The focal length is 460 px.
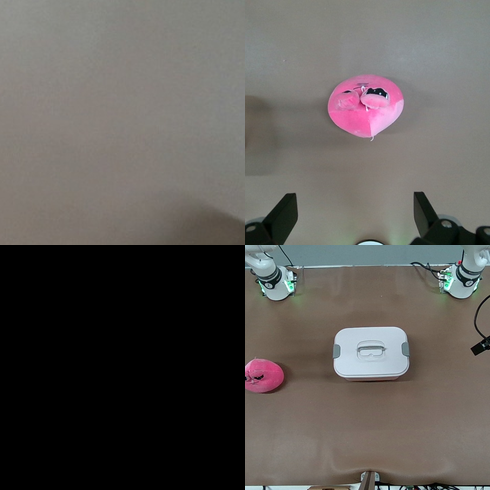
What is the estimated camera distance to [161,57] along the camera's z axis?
517mm

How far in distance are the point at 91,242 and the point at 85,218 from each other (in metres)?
0.03

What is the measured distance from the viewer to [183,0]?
1.671ft

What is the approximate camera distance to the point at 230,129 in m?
0.53

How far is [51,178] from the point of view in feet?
1.75

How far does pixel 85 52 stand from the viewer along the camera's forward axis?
1.680 ft

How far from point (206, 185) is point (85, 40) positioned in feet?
0.70

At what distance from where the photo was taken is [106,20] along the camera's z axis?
1.669 ft

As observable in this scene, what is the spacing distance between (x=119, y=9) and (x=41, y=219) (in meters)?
0.25

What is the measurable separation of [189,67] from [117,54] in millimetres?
78

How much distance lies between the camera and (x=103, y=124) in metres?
0.53

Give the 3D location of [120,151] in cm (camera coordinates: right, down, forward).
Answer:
(-0.4, 3.4, 53.0)

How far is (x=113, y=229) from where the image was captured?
544 mm

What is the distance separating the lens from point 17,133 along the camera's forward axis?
52.2 centimetres

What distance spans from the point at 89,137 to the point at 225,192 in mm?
166

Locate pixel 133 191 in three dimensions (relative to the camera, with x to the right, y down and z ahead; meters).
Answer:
(0.012, 0.081, 0.538)

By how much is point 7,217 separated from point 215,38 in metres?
0.31

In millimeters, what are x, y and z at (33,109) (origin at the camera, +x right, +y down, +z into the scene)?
(-102, -14, 519)
